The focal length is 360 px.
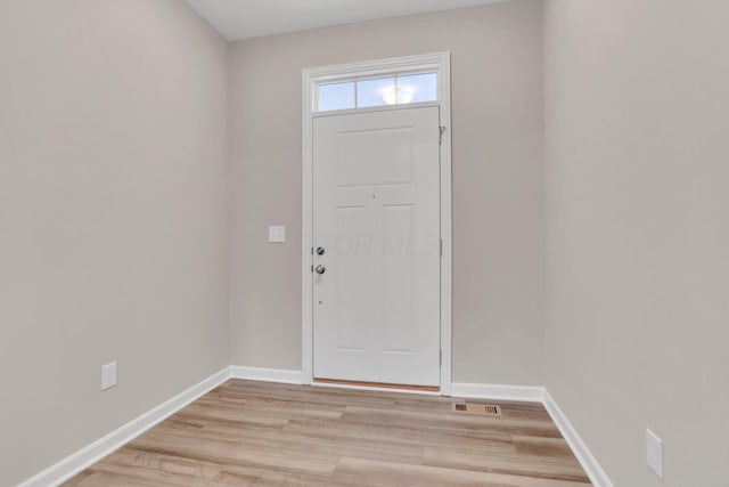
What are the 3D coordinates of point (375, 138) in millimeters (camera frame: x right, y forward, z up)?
(83, 2758, 809)

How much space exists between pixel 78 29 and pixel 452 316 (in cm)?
276

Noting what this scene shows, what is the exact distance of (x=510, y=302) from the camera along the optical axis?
2.56m

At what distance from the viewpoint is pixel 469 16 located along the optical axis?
8.57 feet

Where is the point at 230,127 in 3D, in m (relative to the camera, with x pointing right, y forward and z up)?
(-1.14, 3.04, 0.99)

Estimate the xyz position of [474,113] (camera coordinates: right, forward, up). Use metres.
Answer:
(0.80, 2.62, 0.95)

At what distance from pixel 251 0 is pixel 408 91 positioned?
128cm

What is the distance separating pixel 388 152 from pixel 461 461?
204 centimetres

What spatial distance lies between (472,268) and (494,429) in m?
1.04

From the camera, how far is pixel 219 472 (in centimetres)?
173

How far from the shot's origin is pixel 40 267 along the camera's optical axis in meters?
1.61

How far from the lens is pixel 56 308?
5.51 ft

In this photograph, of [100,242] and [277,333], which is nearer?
[100,242]

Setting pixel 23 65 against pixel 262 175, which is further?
pixel 262 175

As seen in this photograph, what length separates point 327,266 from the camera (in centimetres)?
284

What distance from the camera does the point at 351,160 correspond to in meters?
2.80

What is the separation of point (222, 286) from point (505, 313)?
2.22 m

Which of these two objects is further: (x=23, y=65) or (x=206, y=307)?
(x=206, y=307)

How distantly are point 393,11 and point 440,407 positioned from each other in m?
2.86

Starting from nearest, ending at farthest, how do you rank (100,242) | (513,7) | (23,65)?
(23,65) < (100,242) < (513,7)

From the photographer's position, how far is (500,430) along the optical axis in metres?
2.12

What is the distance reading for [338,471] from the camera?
1.74m

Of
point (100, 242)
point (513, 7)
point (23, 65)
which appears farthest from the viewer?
point (513, 7)
